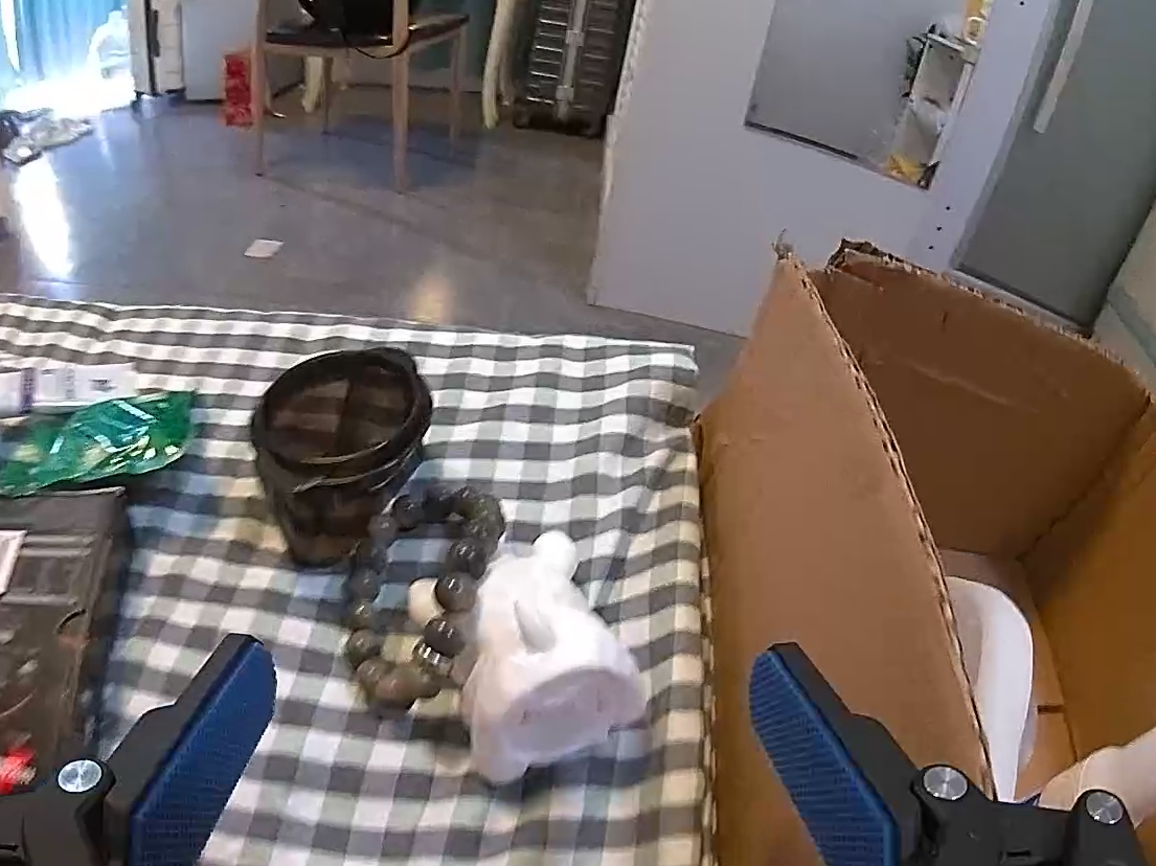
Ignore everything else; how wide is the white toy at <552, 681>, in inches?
1.5 in
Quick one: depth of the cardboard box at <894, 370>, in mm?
244 mm
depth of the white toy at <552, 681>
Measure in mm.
147 mm
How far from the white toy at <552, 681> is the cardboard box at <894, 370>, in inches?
8.1 in
